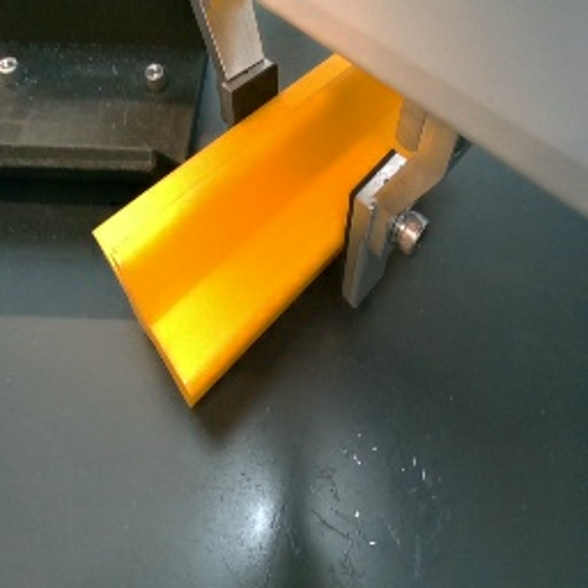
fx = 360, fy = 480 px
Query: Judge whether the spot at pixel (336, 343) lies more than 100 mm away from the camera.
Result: Yep
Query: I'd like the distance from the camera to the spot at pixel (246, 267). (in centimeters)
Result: Estimated at 12.6 cm.
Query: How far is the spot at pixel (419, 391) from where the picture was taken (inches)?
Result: 5.2 in, roughly.
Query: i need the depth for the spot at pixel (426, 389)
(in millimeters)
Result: 132 mm, roughly.
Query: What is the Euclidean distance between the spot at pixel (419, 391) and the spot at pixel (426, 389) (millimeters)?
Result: My estimate is 3 mm.
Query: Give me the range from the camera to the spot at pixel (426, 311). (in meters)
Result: Estimated at 0.145 m.
